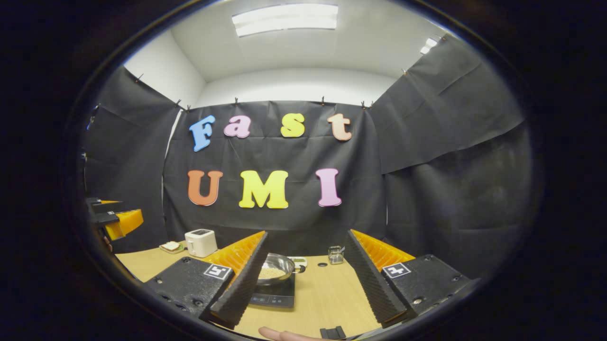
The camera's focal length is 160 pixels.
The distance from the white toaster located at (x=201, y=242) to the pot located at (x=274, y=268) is 0.46 meters.
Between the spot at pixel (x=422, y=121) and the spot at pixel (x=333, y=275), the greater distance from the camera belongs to the spot at pixel (x=422, y=121).
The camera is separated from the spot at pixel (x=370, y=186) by 1.07 meters.
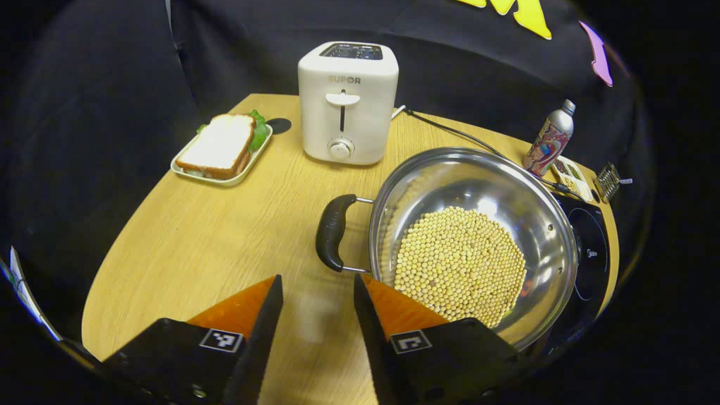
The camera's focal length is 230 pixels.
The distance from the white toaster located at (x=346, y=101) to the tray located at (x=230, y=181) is 0.18 meters.
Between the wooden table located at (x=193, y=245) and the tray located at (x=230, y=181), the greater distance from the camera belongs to the tray.
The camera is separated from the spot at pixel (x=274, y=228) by 0.24 meters.
